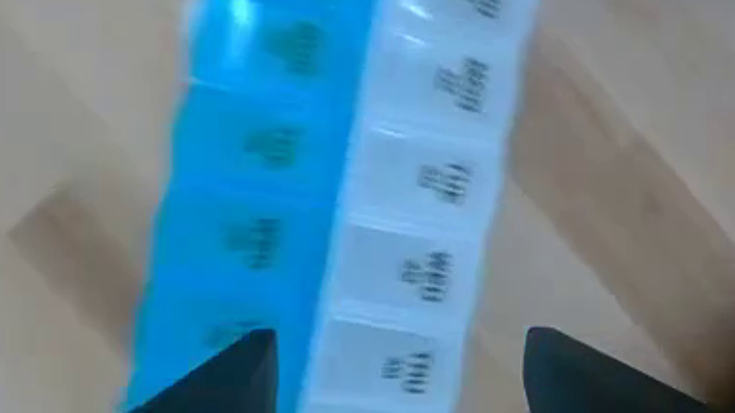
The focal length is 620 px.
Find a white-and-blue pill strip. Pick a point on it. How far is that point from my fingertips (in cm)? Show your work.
Where the fingertips would meet: pixel (404, 349), depth ≈ 10.9 cm
White-and-blue pill strip: pixel (360, 185), depth ≈ 17.8 cm
Forward = object depth - fingertip depth = 17.8 - 10.9 = 6.9 cm
Right of the fingertips ≈ -0.6 cm
Down from the fingertips ≈ -3.6 cm
Distance = √(forward² + right² + down²) = √(6.9² + (-0.6)² + (-3.6)²) = 7.8 cm
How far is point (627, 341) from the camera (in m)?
0.215
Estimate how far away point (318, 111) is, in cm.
17.7
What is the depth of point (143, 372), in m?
0.174
